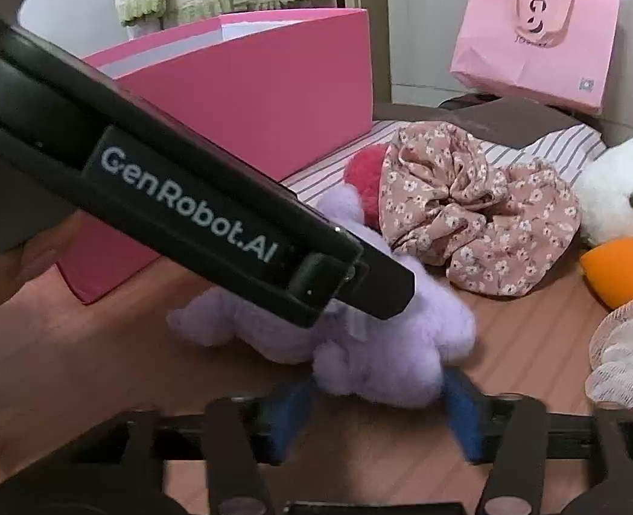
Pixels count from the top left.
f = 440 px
Input: Which is nearer to us in this shot, the point at [422, 199] or the point at [224, 23]?
Options: the point at [224, 23] | the point at [422, 199]
Output: the point at [422, 199]
Input: Can you tell how far the point at [539, 49] is from the camera?
Options: 1532 mm | 3278 mm | 716 mm | 335 mm
Output: 716 mm
Input: I'd like to know the distance between the point at [224, 23] and the point at [246, 253].
Options: 449 mm | 4417 mm | 962 mm | 2061 mm
Output: 449 mm
Input: Estimate the distance from the camera to the point at [181, 431].
Options: 45 mm | 88 mm
Output: 88 mm
Input: What's the distance from my viewpoint to the point at [246, 253]?
Options: 35 mm | 56 mm | 89 mm
Output: 89 mm
